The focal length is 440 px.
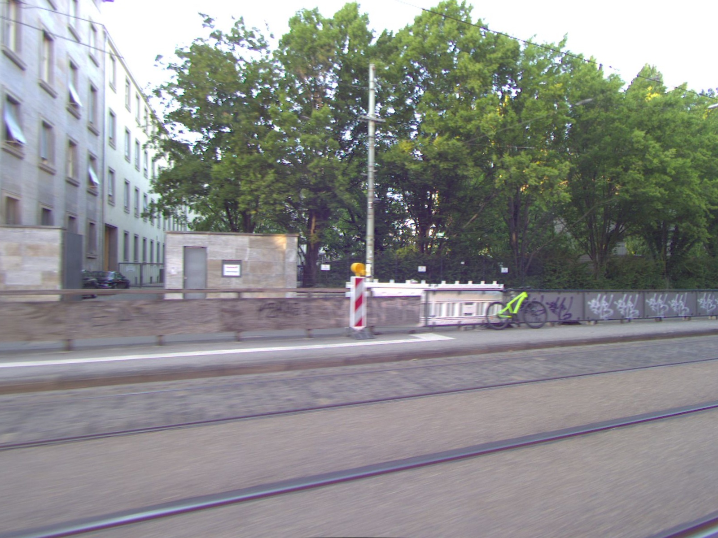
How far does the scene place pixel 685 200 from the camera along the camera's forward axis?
896 inches

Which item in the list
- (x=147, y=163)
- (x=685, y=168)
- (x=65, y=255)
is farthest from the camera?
(x=147, y=163)

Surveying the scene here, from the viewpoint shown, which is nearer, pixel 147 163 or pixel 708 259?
pixel 708 259

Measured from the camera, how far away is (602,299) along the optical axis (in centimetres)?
1290

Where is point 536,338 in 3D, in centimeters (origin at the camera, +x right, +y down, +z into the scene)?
(368, 139, 917)

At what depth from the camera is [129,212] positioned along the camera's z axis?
38.7 meters

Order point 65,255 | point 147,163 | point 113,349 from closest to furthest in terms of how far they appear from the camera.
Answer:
point 113,349, point 65,255, point 147,163

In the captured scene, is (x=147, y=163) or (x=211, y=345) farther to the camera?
(x=147, y=163)

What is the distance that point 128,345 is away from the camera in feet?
25.2

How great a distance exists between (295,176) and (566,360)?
1502 centimetres

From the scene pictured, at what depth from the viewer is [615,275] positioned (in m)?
27.7

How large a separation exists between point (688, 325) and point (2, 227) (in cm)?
2398

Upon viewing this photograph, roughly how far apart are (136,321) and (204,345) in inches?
52.1

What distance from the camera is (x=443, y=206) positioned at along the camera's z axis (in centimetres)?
2534

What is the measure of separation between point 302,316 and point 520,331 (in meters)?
4.78

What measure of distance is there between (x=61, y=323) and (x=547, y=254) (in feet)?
80.3

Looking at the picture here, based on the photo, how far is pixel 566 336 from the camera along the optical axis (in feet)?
31.2

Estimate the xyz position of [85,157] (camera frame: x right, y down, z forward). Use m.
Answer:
(-17.52, -6.88, 28.31)

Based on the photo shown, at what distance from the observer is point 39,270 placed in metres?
18.0

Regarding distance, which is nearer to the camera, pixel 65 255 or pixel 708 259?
pixel 65 255

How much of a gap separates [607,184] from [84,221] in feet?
103

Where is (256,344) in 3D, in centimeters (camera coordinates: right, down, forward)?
(-180, 128, 775)

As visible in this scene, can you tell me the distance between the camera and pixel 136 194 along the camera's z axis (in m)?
41.1
